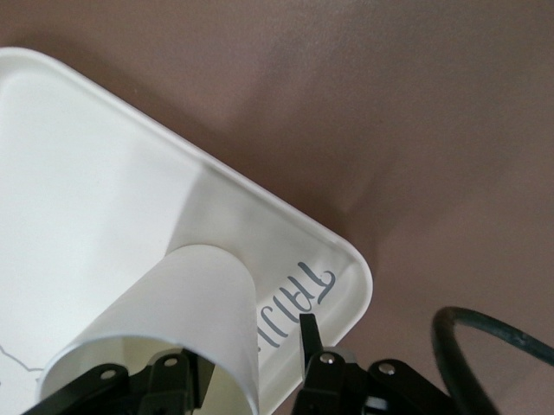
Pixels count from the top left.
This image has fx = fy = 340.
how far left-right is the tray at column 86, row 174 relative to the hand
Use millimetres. left: 89 mm
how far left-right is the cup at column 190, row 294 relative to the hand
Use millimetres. left: 24 mm
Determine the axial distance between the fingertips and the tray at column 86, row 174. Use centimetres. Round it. 2 cm
